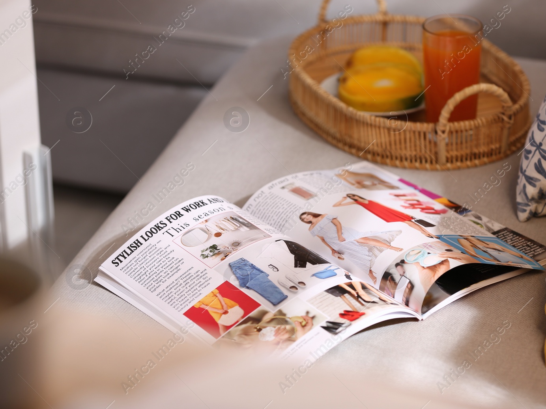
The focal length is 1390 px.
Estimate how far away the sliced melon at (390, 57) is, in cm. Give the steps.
Edges: (346, 64), (421, 66)
True size ≈ 10.0 cm
Apparent size = √((421 - 346)² + (66 - 64)²) = 75 px
Distance = focal length · true size / apparent size = 1390 · 10.0 / 75 = 185.3 cm
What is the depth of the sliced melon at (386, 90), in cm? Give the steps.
Edges: (338, 88), (423, 88)
True size ≈ 10.9 cm
Apparent size = 423 - 338 = 85 px
Distance = focal length · true size / apparent size = 1390 · 10.9 / 85 = 178.2 cm
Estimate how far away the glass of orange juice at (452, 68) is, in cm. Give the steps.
Edges: (452, 14), (452, 122)
True size ≈ 13.5 cm
Apparent size = 122 - 14 = 108 px
Distance = focal length · true size / apparent size = 1390 · 13.5 / 108 = 173.8 cm
